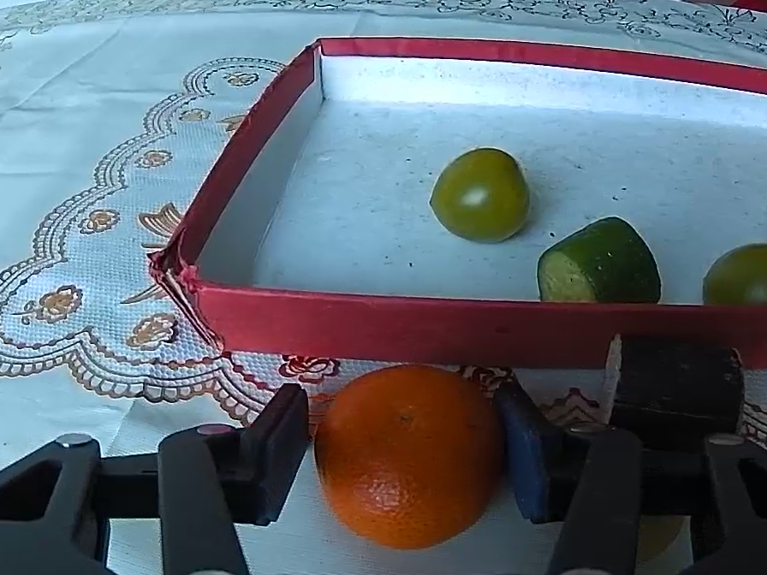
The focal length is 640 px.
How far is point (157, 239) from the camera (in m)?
0.24
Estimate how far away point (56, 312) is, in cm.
20.6
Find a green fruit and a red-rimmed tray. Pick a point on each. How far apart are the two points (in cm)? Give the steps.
Green fruit: at (480, 198), depth ≈ 22.3 cm
Red-rimmed tray: at (309, 245), depth ≈ 23.7 cm
Difference across the image ≈ 6.4 cm
Depth difference = 23.7 − 22.3 = 1.4 cm
Total distance = √(difference across the image² + depth difference²) = √(6.4² + 1.4²) = 6.6 cm
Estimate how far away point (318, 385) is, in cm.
18.3
